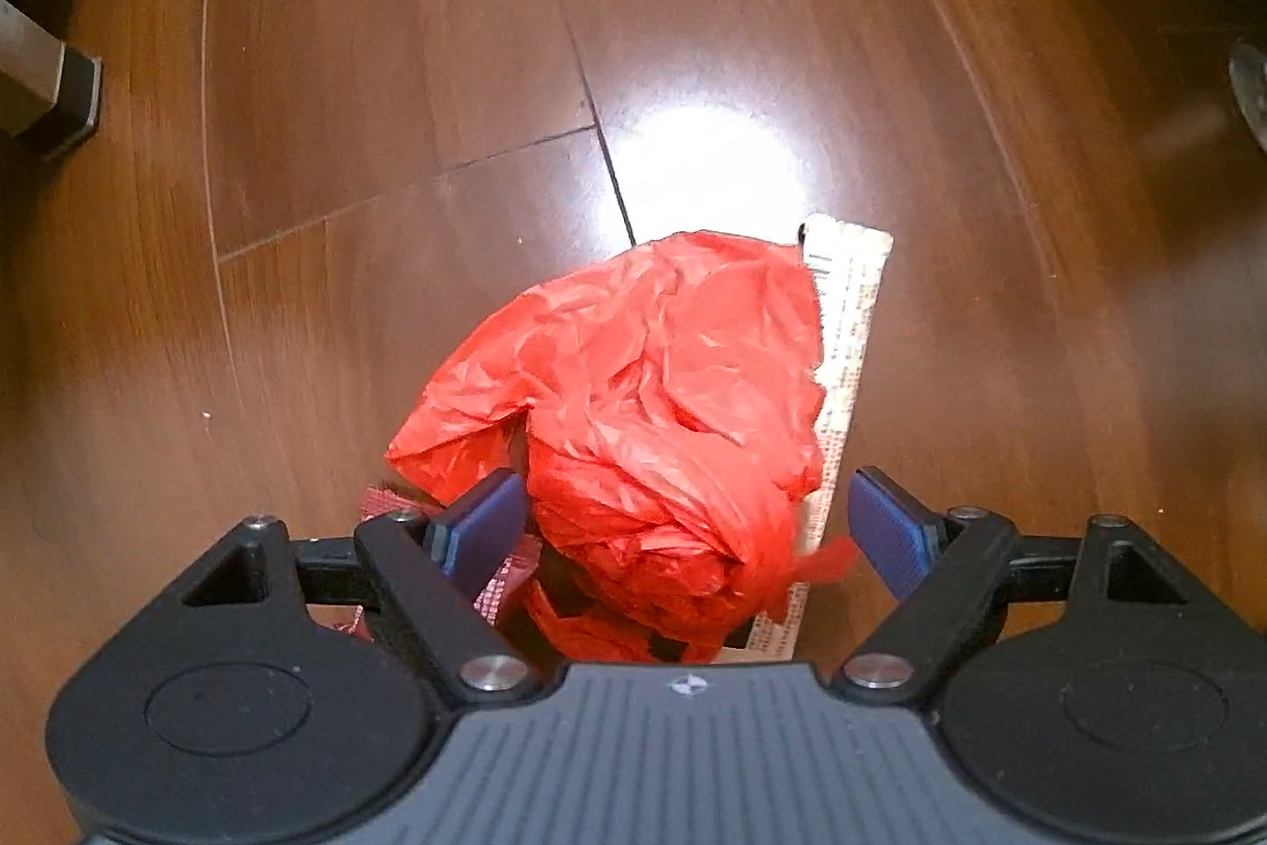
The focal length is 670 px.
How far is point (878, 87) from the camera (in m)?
0.22
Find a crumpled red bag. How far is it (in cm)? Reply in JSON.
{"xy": [643, 431], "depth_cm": 15.6}
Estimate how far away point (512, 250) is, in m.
0.19
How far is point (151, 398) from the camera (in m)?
0.17
